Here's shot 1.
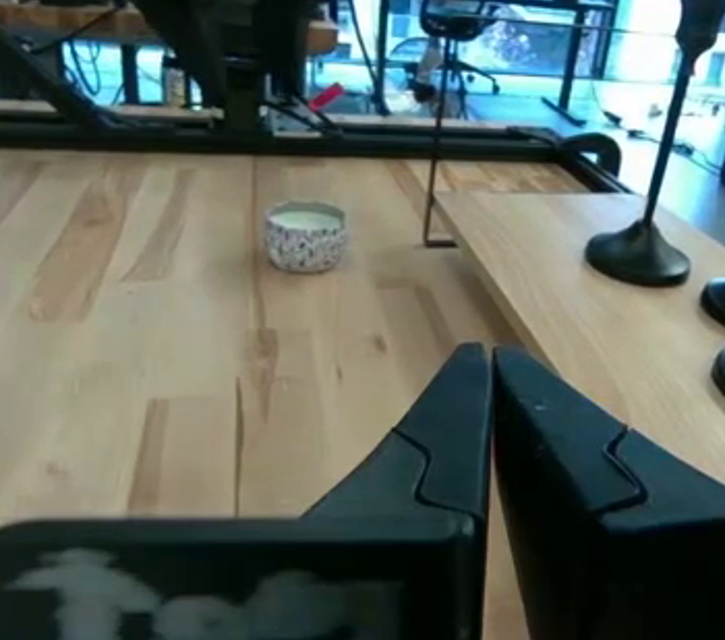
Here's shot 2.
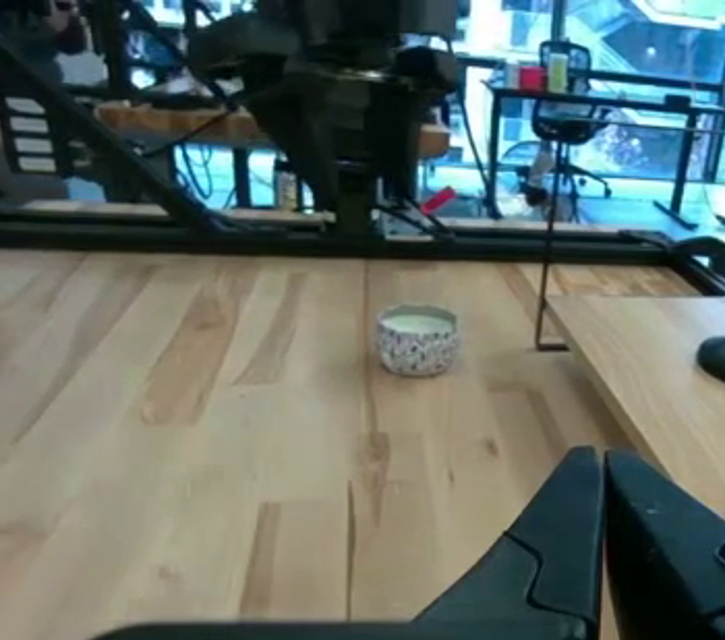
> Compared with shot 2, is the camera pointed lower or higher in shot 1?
Lower
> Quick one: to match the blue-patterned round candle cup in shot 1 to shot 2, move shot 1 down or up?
Down
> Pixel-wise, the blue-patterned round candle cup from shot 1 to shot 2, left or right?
Right
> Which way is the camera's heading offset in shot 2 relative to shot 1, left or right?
Left
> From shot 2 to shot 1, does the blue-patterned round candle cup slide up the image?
Yes
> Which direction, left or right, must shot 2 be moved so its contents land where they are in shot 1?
Left
